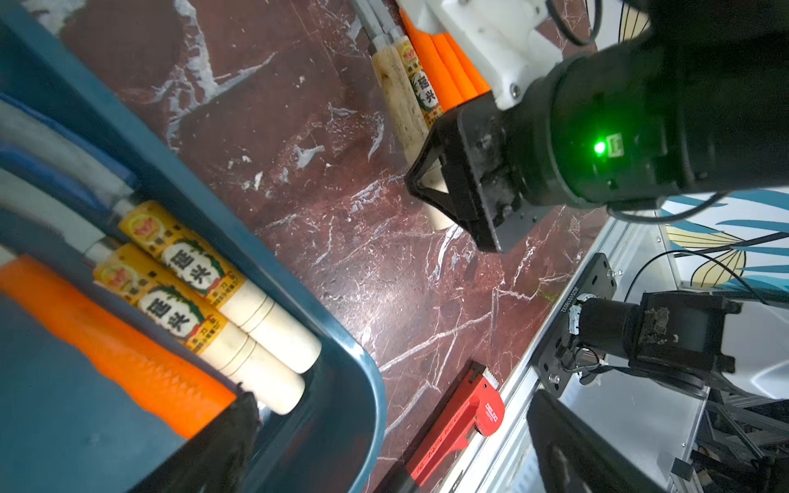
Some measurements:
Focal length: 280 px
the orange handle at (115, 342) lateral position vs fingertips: Left by 14cm.
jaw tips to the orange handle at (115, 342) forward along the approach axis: 4cm.
